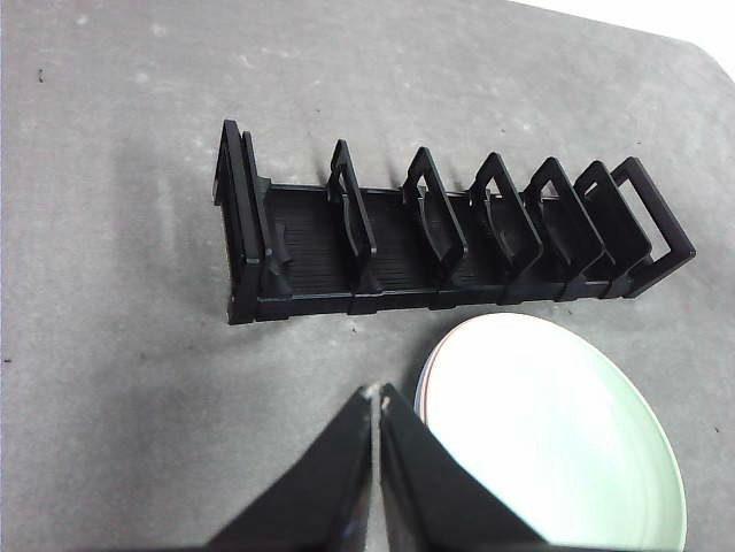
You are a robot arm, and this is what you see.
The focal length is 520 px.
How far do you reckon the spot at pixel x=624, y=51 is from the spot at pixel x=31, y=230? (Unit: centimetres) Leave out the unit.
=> 86.7
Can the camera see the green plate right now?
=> yes
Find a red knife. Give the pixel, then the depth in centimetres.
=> no red knife in this image
